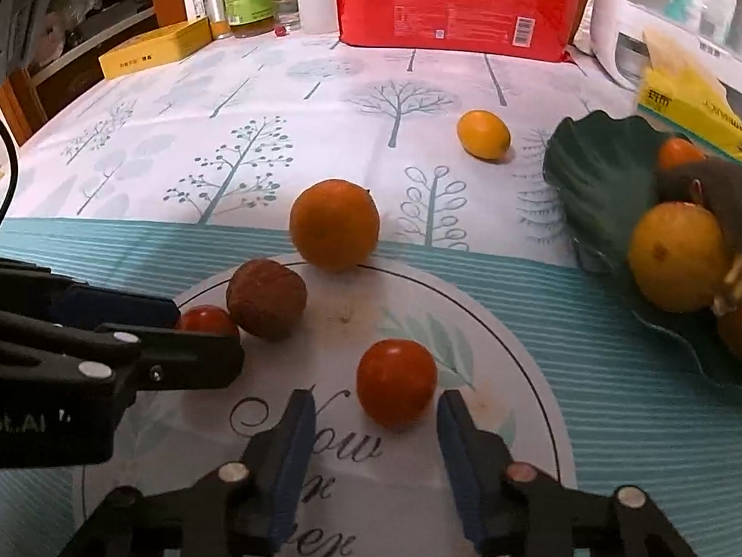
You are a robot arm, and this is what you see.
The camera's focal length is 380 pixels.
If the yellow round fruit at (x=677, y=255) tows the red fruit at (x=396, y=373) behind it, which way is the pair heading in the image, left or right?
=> right
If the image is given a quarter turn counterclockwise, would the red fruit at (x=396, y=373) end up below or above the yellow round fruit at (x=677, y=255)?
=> below
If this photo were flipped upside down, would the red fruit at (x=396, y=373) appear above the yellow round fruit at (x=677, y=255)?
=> yes
